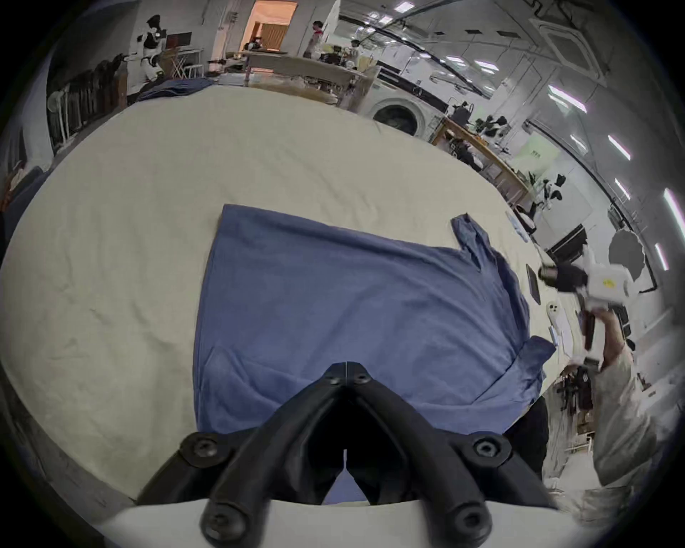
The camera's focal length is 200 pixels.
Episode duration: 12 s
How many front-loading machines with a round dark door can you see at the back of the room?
There is one.
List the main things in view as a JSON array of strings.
["blue cloth", "cream-covered table", "black gripper", "front-loading machine", "ceiling lights", "hand holding a white and black device"]
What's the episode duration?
12 s
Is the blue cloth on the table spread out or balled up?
It's mostly spread out, with some folds and bunching along its edges.
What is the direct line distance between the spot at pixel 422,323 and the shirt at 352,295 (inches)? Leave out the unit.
4.2
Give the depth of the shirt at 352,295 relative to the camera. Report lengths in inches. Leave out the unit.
9.4
